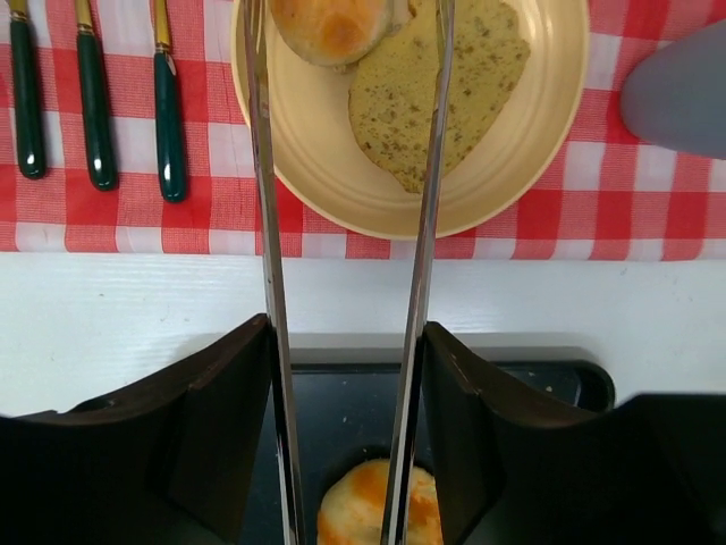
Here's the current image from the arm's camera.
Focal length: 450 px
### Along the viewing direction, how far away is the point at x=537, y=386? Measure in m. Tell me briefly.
The point at x=537, y=386 sits 0.351 metres from the camera.

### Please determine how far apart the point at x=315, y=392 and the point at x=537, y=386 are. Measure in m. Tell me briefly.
The 3D distance between the point at x=315, y=392 and the point at x=537, y=386 comes to 0.174 metres.

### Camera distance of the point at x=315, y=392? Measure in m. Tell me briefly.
In this image, the depth of the point at x=315, y=392 is roughly 0.327 metres.

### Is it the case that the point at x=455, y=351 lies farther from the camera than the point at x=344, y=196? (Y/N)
N.

